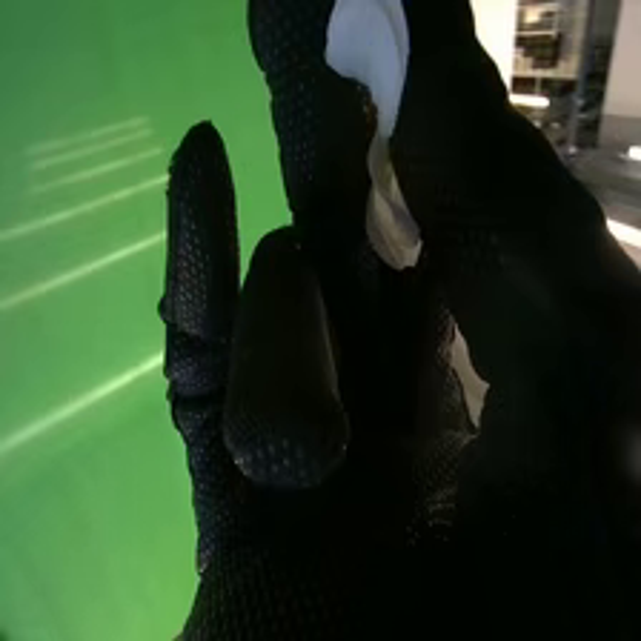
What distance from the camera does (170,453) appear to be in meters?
0.831

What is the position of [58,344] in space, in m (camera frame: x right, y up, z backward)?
(-0.550, -0.032, -0.665)

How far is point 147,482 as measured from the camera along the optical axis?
81.8cm

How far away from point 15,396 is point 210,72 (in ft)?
1.791

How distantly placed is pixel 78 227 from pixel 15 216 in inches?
3.63

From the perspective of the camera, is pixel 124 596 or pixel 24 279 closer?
pixel 24 279

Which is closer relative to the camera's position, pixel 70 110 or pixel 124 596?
pixel 70 110

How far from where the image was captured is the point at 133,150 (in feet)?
2.156

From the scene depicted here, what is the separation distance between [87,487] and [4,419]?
0.573 feet

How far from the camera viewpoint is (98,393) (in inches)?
28.40

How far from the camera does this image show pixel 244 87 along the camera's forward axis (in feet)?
2.441

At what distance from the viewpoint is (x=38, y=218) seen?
60.6 cm

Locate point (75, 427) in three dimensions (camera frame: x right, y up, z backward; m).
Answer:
(-0.553, -0.138, -0.714)

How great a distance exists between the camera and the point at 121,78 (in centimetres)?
62.3

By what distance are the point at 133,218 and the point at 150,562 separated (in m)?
0.526

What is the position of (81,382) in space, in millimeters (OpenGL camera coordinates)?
(-528, -79, -699)

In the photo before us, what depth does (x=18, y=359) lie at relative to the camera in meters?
0.640

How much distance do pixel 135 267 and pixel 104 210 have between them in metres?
0.087

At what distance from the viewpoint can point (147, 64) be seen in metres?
0.640

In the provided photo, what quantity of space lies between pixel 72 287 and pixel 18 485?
0.279 metres
